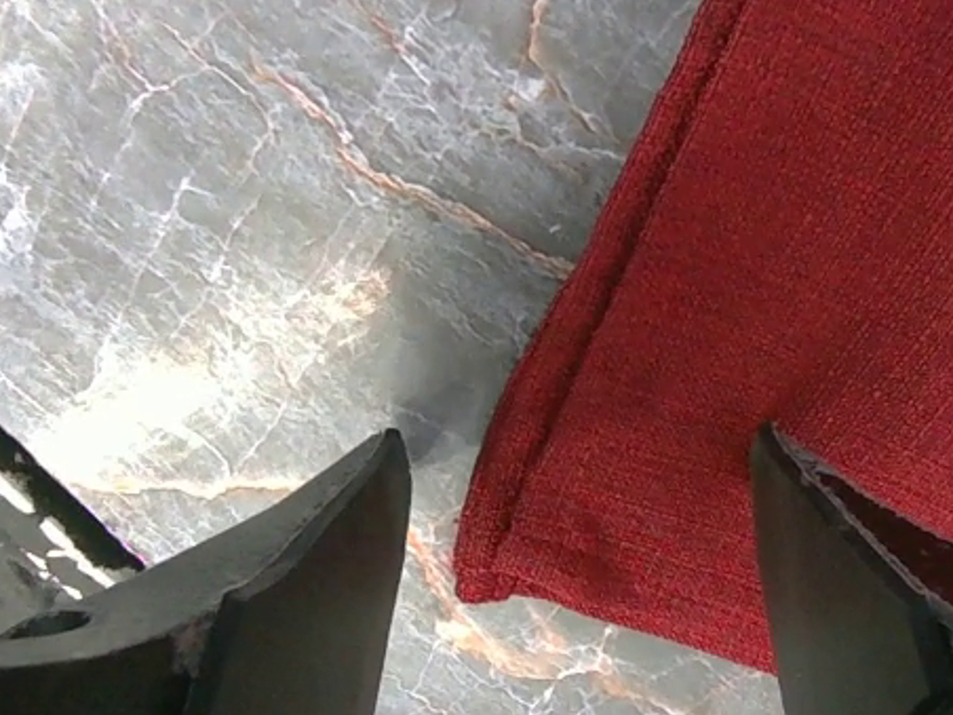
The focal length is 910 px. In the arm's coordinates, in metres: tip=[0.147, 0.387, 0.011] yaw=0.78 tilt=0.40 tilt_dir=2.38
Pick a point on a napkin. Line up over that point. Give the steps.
Napkin: at (627, 515)
Where the gripper would land: (578, 451)
Error right in the image ≈ 0.008 m
Error up in the image ≈ -0.012 m
Image right, in the arm's axes = (cos(yaw), sin(yaw)) = (cos(0.78), sin(0.78)) = (0.711, 0.703)
Image up, in the arm's axes = (-sin(yaw), cos(yaw)) = (-0.703, 0.711)
Move = error right × image right + error up × image up = 0.008 × (0.711, 0.703) + (-0.012) × (-0.703, 0.711) = (0.014, -0.003) m
New position = tip + move = (0.147, 0.387) + (0.014, -0.003) = (0.161, 0.384) m
Length of the move = √(0.014² + (-0.003)²) = 0.014 m
Lined up already (within 0.02 m)? 0.014 < 0.02, so yes
